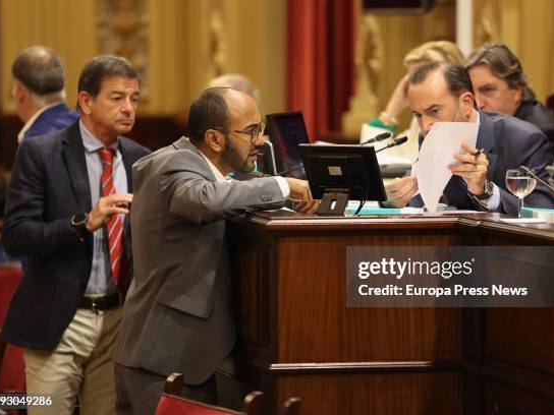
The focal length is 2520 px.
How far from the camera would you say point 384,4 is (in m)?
13.4

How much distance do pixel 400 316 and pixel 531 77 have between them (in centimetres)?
523

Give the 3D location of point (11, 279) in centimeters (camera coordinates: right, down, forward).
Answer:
(-123, 33, 1173)

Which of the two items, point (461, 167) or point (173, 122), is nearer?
point (461, 167)

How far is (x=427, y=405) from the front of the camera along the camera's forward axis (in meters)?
7.03

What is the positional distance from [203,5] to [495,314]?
511 inches

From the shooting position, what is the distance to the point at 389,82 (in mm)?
15723

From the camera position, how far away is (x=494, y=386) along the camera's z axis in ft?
22.7

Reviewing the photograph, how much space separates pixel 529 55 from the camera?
1206cm

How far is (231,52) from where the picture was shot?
19346 millimetres

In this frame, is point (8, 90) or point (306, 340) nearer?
point (306, 340)

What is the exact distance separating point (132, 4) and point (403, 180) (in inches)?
532

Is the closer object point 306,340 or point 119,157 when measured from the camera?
point 306,340

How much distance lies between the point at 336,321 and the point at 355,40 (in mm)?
9740

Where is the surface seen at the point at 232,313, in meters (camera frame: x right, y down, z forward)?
(-0.13, 0.31, 7.36)

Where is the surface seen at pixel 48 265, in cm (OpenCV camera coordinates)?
(-76, 19, 837)

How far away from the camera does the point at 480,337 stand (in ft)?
22.9

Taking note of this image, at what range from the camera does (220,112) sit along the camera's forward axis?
733 cm

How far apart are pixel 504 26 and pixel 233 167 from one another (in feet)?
16.7

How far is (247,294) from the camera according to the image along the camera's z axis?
7.23 meters

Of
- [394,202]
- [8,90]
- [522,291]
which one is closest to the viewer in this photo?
[522,291]

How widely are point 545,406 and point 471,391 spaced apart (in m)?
0.53

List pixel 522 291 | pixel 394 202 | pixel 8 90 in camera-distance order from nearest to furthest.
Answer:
pixel 522 291 → pixel 394 202 → pixel 8 90
